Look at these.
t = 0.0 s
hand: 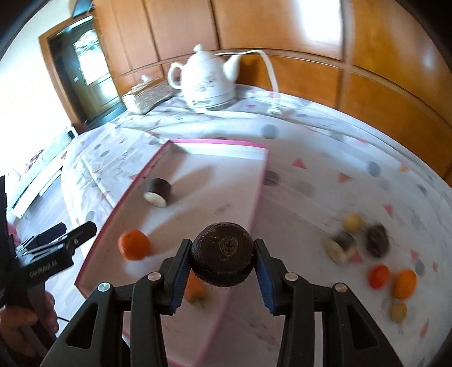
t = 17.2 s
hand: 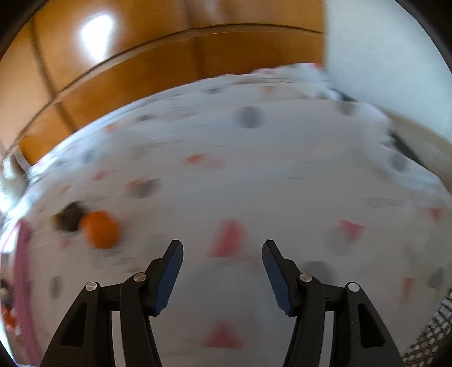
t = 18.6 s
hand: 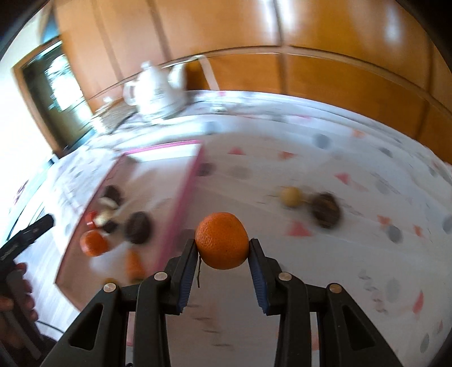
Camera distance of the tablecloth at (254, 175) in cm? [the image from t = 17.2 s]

Roughly 17.6 cm.

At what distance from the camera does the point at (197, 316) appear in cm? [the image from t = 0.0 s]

Roughly 14.4 cm.

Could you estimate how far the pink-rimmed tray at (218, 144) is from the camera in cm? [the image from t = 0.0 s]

Roughly 27.8 cm.

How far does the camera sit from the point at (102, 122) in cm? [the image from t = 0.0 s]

Roughly 62.8 cm.

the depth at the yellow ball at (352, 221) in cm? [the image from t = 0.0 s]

Roughly 17.1 cm.

